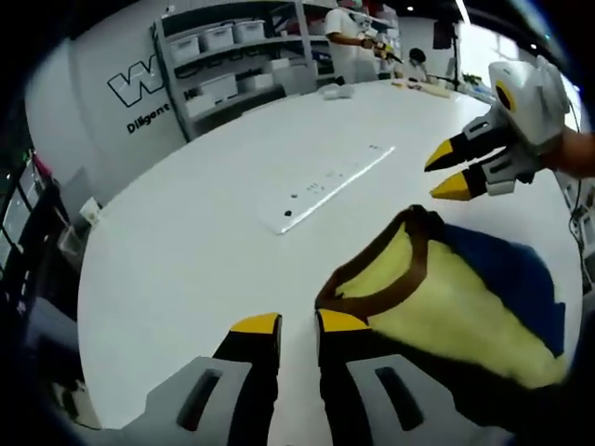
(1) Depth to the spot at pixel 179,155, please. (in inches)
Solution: Around 20.8 inches.
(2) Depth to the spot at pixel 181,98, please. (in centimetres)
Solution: Around 118.5 centimetres.
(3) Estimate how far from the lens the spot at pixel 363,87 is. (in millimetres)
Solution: Around 865 millimetres.
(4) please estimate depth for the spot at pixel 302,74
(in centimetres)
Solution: Around 168.7 centimetres.
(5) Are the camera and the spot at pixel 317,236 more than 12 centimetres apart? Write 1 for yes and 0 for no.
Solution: 1
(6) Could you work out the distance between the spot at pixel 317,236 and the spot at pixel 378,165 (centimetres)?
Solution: Around 17.5 centimetres.
